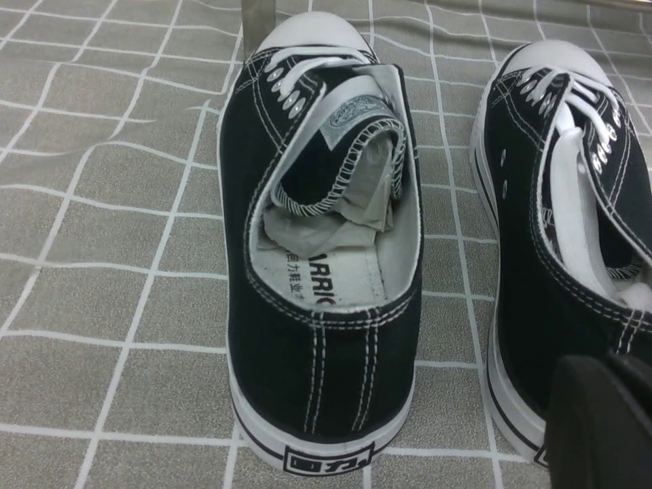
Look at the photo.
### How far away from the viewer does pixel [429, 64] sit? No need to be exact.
approximately 44 cm

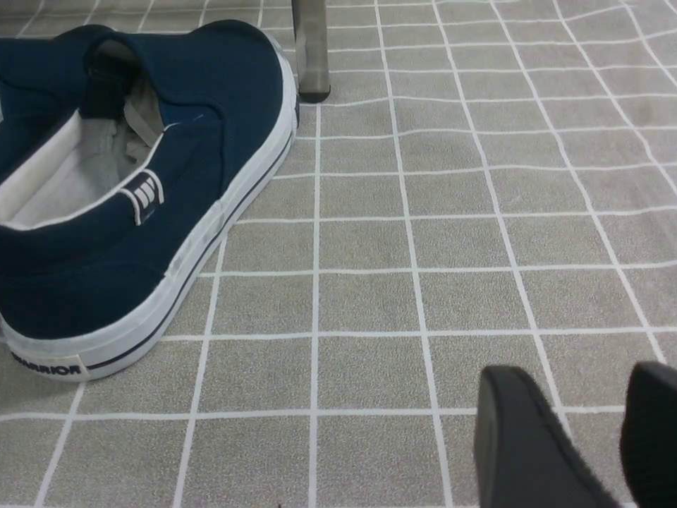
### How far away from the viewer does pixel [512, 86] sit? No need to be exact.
approximately 48 cm

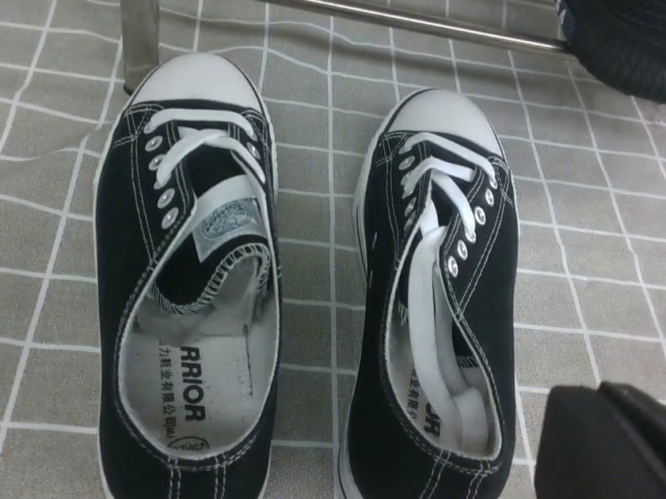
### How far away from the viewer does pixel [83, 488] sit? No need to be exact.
approximately 29 cm

